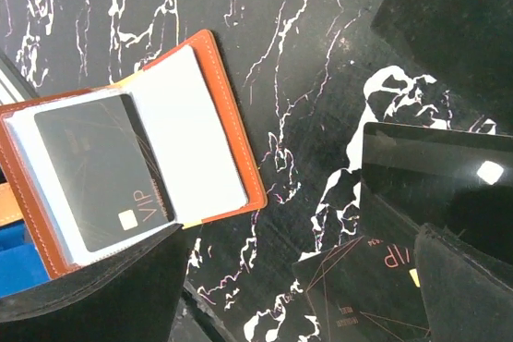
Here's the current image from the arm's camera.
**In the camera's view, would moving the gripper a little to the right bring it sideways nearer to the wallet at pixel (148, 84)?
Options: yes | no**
no

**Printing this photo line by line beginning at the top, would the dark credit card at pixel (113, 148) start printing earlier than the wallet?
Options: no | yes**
no

